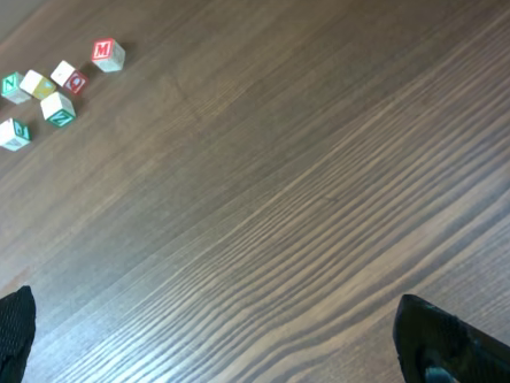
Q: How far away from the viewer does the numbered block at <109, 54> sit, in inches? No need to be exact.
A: about 19 in
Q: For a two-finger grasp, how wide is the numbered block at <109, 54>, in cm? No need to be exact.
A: about 4 cm
